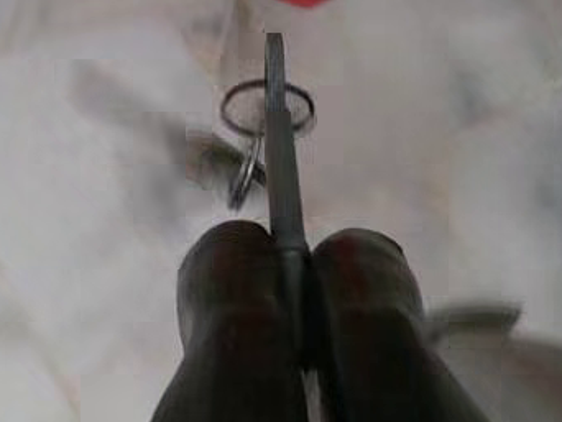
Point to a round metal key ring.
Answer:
(263, 109)

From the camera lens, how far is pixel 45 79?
27.19 inches

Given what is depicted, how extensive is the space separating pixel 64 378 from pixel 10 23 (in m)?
0.379

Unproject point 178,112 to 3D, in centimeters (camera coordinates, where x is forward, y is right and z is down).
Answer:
(68.4, -10.6, -10.1)

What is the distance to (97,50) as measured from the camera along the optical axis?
0.689m

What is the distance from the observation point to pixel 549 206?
0.671 m

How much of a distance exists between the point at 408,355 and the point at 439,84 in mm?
641

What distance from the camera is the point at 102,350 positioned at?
682mm

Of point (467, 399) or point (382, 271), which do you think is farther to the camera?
point (382, 271)

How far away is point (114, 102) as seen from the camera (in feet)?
2.253

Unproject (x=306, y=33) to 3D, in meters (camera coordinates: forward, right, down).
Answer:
(0.682, 0.024, -0.179)

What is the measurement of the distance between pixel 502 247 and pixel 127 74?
417 mm

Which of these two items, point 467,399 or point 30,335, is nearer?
point 467,399

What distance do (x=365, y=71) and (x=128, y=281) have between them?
322mm

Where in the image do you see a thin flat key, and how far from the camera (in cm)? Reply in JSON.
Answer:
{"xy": [278, 137], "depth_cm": 11.5}

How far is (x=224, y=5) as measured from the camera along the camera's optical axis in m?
0.686

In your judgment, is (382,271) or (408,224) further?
(408,224)

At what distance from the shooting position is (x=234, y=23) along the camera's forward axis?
0.685m

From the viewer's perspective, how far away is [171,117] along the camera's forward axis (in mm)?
684
